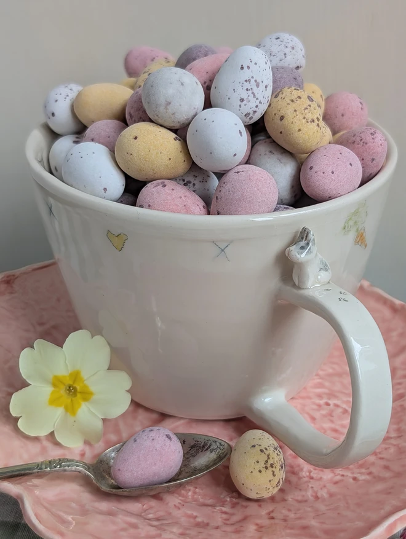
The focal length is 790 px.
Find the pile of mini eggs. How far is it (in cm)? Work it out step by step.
Location: (214, 131)
Endpoints: (49, 124), (384, 136)
Span in the image = √((384 − 49)² + (136 − 124)²) = 335 px
Real span ≈ 10.4 cm
Distance = focal length × real span ÷ span in the image = 790 × 10.4 ÷ 335 = 24.5 cm
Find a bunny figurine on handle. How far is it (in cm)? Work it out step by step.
Location: (308, 262)
Endpoints: (300, 230), (315, 286)
Span in the image = √((315 − 300)² + (286 − 230)²) = 58 px
Real span ≈ 1.7 cm
Distance = focal length × real span ÷ span in the image = 790 × 1.7 ÷ 58 = 23.2 cm
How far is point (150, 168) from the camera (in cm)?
24.0
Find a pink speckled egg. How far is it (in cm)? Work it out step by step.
Location: (147, 458)
Endpoints: (114, 479), (178, 440)
Span in the image = √((178 − 114)² + (479 − 440)²) = 75 px
Real span ≈ 2.4 cm
Distance = focal length × real span ÷ span in the image = 790 × 2.4 ÷ 75 = 25.3 cm
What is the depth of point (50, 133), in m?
0.295
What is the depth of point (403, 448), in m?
0.261
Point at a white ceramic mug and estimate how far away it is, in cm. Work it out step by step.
Location: (226, 305)
Endpoints: (42, 216), (389, 378)
Span in the image = √((389 − 42)² + (378 − 216)²) = 383 px
Real span ≈ 11.9 cm
Distance = focal length × real span ÷ span in the image = 790 × 11.9 ÷ 383 = 24.5 cm
